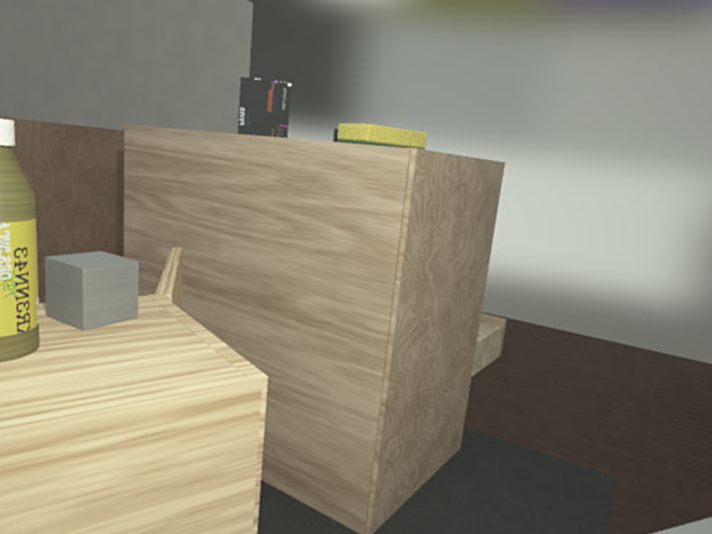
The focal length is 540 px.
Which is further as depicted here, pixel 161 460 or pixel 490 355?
pixel 490 355

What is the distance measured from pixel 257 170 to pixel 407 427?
363mm

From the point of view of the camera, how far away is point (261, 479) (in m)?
0.707

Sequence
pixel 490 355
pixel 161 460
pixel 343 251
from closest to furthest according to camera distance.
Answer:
pixel 161 460, pixel 343 251, pixel 490 355

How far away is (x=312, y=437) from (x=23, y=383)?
423 millimetres

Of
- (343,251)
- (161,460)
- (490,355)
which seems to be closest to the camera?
(161,460)

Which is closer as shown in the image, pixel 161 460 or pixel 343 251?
pixel 161 460

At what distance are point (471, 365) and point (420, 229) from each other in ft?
1.036

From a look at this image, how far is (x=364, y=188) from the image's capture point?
569 millimetres

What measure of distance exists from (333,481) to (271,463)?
0.101 m

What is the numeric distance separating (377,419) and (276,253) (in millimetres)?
229

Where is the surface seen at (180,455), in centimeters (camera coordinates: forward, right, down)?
(28.1, -9.3, 10.0)

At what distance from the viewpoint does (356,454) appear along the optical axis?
0.614 m

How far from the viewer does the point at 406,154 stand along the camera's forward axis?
1.763ft

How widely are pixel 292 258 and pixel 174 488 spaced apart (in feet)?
1.232

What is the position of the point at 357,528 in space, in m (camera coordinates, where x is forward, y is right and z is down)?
(0.626, 0.002, 0.308)

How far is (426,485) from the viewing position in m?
0.735

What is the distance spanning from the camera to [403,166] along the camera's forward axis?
0.541m

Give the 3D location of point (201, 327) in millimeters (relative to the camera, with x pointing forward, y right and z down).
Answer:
(381, -110, 43)

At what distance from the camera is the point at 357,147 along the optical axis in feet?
1.865

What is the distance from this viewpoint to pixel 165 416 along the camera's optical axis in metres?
0.271

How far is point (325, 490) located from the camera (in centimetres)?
64.7
